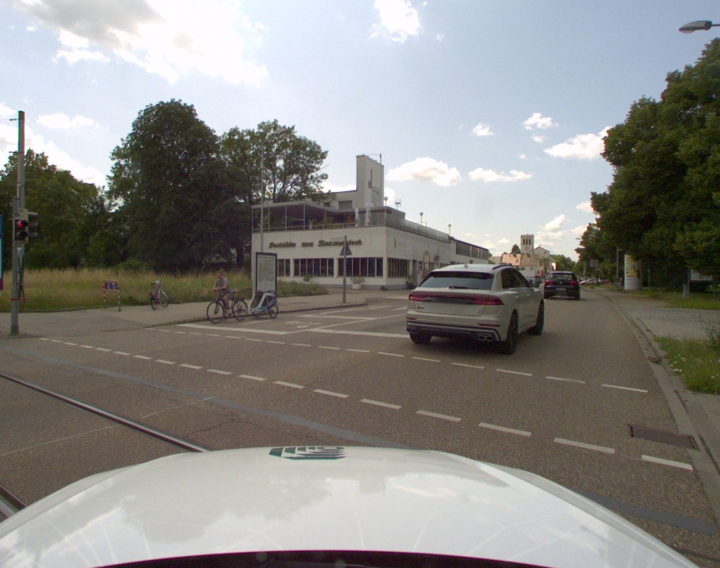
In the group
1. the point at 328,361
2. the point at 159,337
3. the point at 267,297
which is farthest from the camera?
the point at 267,297

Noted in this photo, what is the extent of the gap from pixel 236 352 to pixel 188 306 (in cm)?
1101

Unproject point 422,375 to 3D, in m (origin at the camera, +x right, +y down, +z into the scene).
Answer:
(0.87, 1.34, 7.01)

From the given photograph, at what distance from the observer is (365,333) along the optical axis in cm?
1141

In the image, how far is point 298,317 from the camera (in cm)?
1625

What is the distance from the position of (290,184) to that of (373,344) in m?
50.6

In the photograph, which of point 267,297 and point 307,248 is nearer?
point 267,297

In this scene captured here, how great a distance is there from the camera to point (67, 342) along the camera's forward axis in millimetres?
9690

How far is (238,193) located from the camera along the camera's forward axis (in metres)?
41.6

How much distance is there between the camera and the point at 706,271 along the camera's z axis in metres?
26.8

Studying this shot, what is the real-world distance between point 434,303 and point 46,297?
49.9ft

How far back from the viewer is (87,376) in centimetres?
639

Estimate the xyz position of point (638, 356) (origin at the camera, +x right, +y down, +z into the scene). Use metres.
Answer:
(5.07, 1.32, 9.32)

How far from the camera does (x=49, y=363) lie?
288 inches

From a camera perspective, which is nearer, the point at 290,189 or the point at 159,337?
the point at 159,337

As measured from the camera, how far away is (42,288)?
59.6 ft

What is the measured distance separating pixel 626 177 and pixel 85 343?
32562 millimetres

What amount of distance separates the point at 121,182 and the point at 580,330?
63586 mm

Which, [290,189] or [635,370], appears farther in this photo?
[290,189]

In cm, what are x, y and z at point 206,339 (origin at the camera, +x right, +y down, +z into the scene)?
(-370, 129, 1046)

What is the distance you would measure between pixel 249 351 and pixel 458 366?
3.82m

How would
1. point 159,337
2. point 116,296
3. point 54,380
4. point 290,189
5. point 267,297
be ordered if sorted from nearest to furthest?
1. point 54,380
2. point 159,337
3. point 267,297
4. point 116,296
5. point 290,189

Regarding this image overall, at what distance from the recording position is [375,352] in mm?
8786
